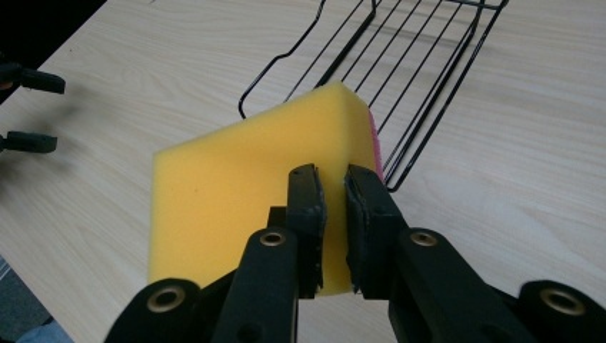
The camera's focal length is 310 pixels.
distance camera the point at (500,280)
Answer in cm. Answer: The camera is 20.0 cm from the point at (500,280).
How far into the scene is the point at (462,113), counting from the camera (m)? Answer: That's 0.259 m.
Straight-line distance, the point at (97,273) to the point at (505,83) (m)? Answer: roughly 0.398 m
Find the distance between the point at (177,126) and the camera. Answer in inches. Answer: That's 13.5 in.
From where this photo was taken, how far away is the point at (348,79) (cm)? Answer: 30.7 cm.
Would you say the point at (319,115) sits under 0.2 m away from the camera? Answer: Yes
